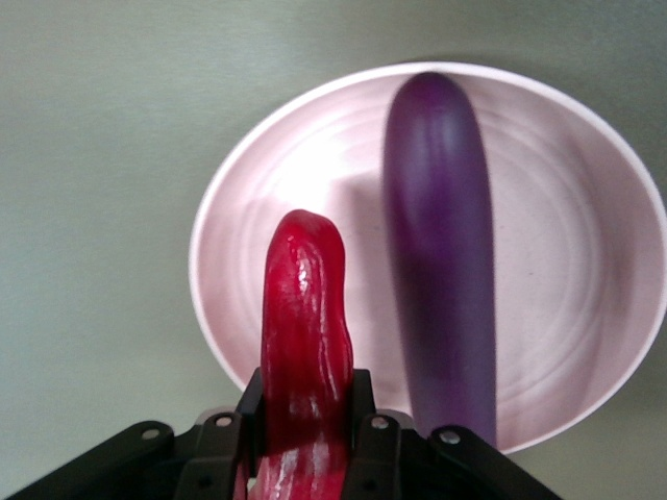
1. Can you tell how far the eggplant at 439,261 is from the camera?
It's about 5.7 in away.
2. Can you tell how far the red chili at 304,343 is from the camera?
It's about 4.9 in away.
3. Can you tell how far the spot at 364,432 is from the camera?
It's about 4.4 in away.
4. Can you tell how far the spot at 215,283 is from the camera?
It's about 7.4 in away.
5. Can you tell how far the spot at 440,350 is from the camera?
It's about 6.3 in away.
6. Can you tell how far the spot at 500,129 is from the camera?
It's about 6.0 in away.
